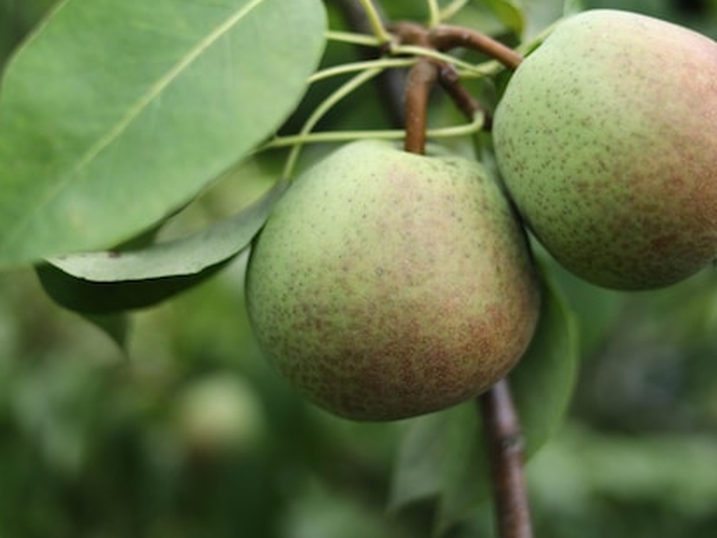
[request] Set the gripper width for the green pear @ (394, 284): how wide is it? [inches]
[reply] 2.6 inches.
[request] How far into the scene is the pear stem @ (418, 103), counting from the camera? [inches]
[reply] 17.7 inches.
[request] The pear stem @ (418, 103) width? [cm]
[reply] 0.5 centimetres.
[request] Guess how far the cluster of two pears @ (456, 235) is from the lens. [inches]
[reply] 16.4 inches.
